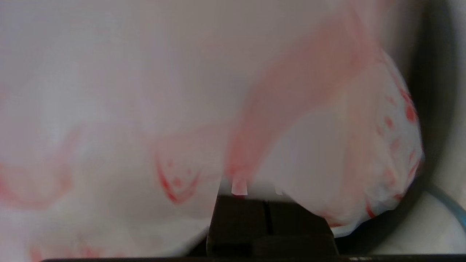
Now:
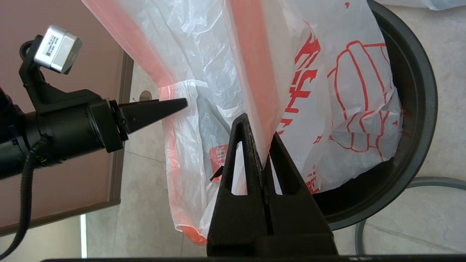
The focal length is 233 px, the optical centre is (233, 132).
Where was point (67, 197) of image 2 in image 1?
out of view
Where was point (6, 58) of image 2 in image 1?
out of view
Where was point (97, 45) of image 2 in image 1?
out of view
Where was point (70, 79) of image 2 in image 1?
out of view
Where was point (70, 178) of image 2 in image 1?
out of view
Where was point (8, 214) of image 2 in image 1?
out of view
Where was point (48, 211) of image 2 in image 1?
out of view
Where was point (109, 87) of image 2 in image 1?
out of view
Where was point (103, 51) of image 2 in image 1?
out of view
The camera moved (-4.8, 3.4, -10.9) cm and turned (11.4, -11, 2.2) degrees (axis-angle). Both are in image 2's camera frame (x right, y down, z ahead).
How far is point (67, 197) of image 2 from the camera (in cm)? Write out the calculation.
Match in image 1: out of view, so can't triangulate
Estimated depth ≈ 67.0 cm
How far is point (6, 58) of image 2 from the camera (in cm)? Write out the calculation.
Match in image 1: out of view, so can't triangulate
Estimated depth ≈ 51.8 cm
